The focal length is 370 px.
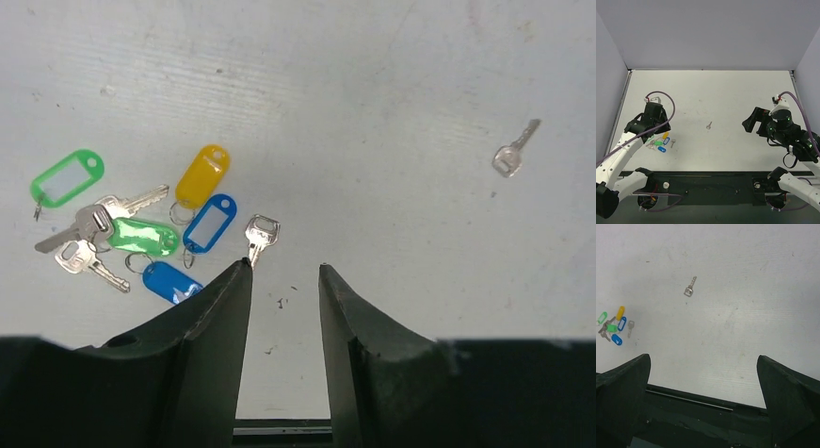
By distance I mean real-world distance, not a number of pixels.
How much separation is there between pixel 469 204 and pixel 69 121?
0.302 metres

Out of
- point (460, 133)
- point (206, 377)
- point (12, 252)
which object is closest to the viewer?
point (206, 377)

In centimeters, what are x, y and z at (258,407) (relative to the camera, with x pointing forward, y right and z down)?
(31.0, -3.3, 15.5)

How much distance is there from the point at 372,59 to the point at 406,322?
215 millimetres

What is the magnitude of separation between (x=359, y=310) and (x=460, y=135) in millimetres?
245

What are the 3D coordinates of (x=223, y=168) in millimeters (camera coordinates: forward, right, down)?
(259, -52, -39)

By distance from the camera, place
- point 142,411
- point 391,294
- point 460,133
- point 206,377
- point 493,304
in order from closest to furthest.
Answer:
point 142,411
point 206,377
point 460,133
point 391,294
point 493,304

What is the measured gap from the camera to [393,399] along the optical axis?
46 millimetres

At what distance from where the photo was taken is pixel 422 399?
3.6cm

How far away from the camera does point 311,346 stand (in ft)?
1.008

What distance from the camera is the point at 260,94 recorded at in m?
0.253

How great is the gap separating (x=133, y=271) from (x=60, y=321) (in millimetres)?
62

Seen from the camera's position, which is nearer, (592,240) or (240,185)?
(240,185)

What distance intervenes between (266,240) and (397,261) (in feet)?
0.361

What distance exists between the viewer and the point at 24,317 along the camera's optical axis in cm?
25.3

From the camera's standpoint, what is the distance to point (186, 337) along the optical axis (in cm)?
7.6

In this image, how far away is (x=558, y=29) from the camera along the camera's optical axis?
0.953ft

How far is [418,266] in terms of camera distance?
0.312 meters

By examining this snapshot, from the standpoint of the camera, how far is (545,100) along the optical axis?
0.302 m

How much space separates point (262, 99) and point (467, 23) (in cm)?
16.5

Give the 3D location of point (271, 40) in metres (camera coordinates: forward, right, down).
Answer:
(0.247, -0.018, -0.122)

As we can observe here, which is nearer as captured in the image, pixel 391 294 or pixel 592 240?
pixel 391 294

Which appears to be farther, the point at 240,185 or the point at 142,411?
the point at 240,185
